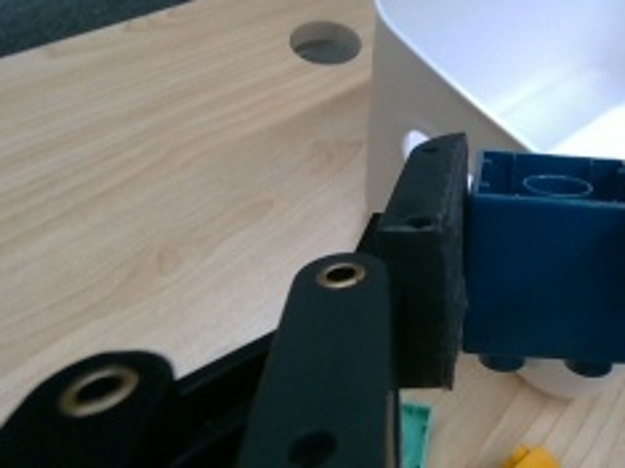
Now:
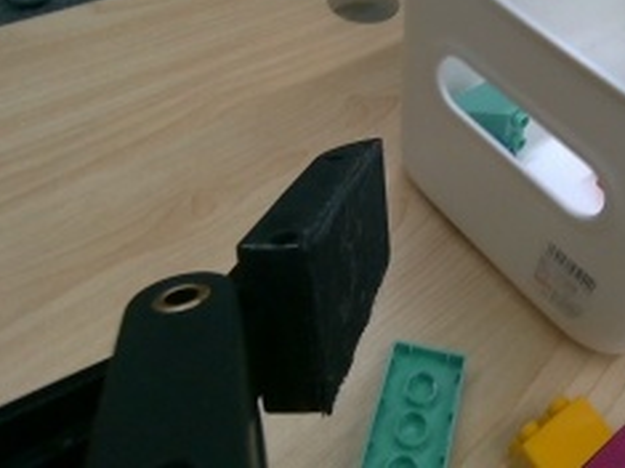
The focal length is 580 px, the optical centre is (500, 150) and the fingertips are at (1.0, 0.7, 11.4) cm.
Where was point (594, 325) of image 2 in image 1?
[549, 369]
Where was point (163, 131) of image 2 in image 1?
[126, 184]
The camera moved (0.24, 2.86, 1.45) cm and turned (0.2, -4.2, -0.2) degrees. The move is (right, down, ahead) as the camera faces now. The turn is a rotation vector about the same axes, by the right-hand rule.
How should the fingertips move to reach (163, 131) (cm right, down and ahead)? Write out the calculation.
In image 1: (126, 184)
Lens distortion: small
Without the rotation = (126, 184) rotated by (-0.2, 4.2, 0.2) degrees = (183, 183)
Disparity in y = 183 - 131 = 52 px
Pixels from centre = 183 - 150 = 33 px
Depth = (focal length · move down - pixels from centre · move ahead) / disparity = (580 · 2.86 - 33 · 1.45) / 52 = (1658.8 - 47.85) / 52 = 1610.95 / 52 = 31.0 cm
Right of the camera ≈ -18.2 cm
Down from the camera ≈ -1.0 cm
From the fingertips = (right, down, depth) - fingertips = (-18.2, -1.0, 31.0) - (1.0, 0.7, 11.4) = (-19.2, -1.7, 19.6) cm
Between the fingers? no
